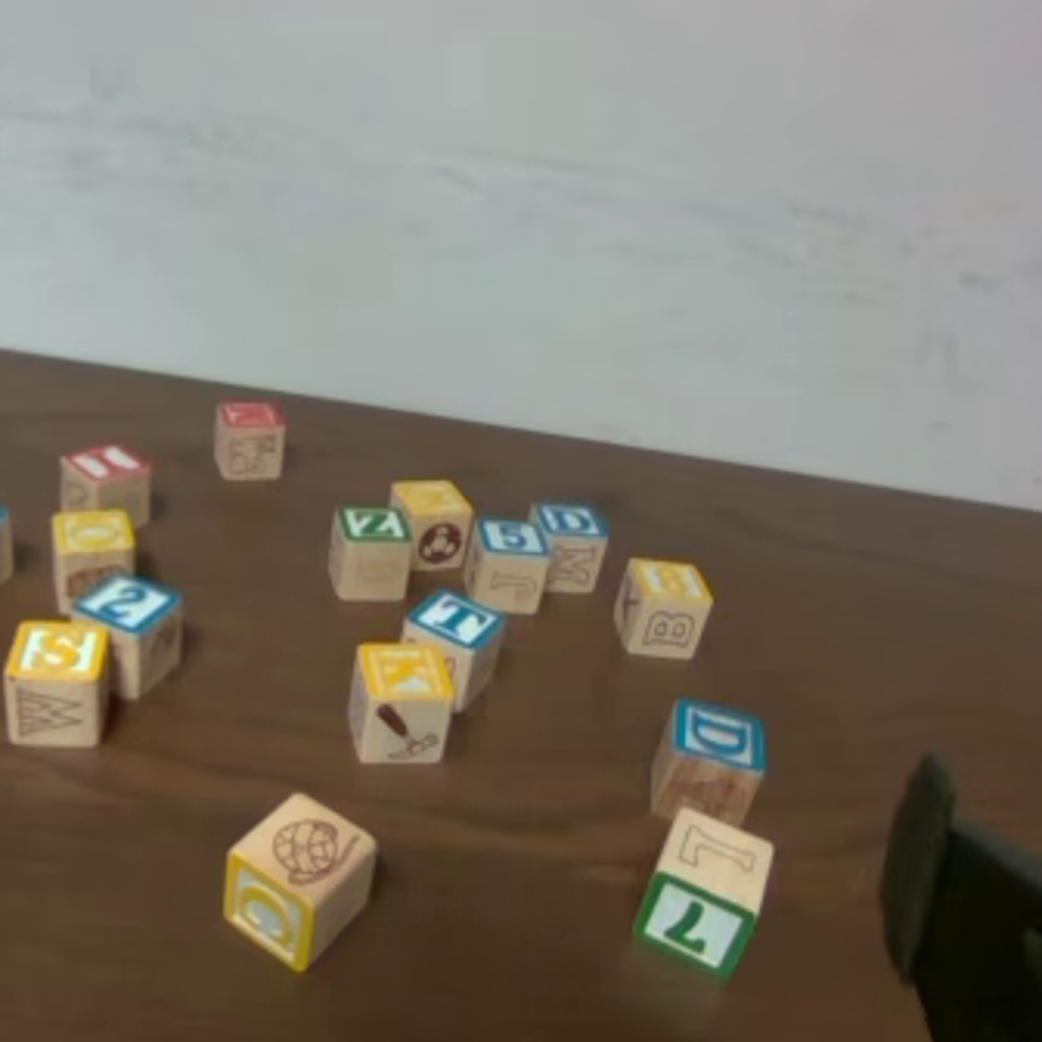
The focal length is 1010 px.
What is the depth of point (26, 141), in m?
0.560
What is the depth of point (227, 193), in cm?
56.6
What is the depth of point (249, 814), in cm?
32.3
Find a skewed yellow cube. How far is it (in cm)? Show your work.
Location: (404, 693)
Edges: (401, 646), (401, 761)
Size in the image = 761 − 646 = 115 px
Actual size ≈ 4.0 cm
Distance from the camera = focal length × actual size ÷ size in the image = 1010 × 4.0 ÷ 115 = 35.1 cm
